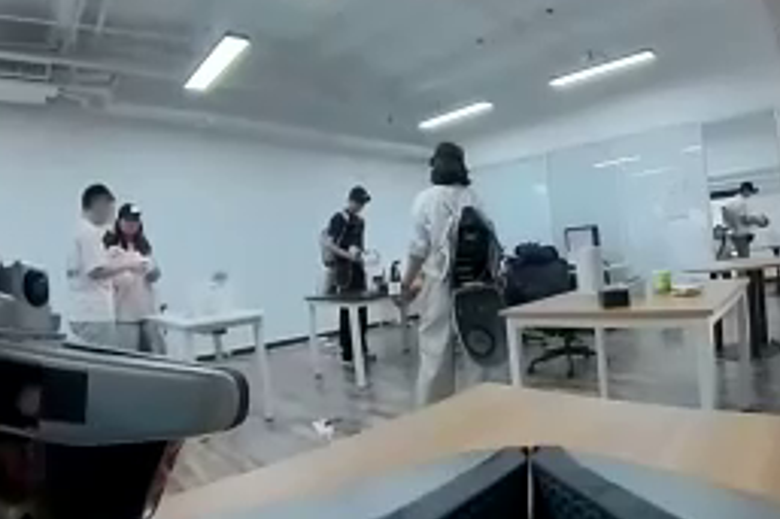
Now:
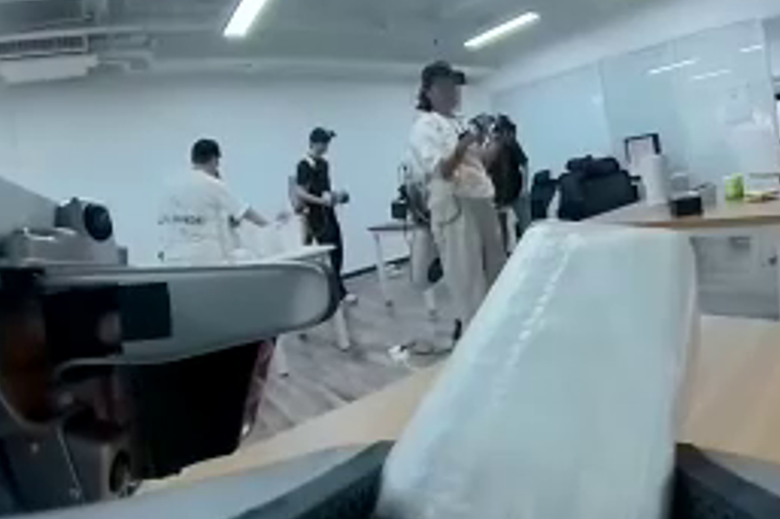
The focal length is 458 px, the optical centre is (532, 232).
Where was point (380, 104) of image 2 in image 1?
[327, 174]
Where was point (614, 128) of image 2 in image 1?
[556, 218]
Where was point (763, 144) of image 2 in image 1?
[697, 240]
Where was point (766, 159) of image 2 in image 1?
[699, 254]
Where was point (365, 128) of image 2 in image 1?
[310, 196]
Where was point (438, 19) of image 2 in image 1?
[396, 99]
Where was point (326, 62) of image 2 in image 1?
[281, 127]
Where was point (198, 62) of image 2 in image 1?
[155, 109]
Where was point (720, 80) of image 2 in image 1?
[660, 177]
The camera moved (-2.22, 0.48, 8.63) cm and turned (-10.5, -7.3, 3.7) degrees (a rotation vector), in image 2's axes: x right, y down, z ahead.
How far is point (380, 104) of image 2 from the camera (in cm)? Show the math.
Same point in image 1: (327, 174)
Lens distortion: too large to triangulate
Depth ≈ 579.8 cm
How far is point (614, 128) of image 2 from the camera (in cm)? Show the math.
Same point in image 1: (556, 218)
Lens distortion: small
Corrected for the turn = (556, 218) rotated by (10.5, 7.3, -3.7) degrees = (613, 128)
Disparity in x = 613 − 614 = -1 px, too small to triangulate
Depth ≈ 547.9 cm
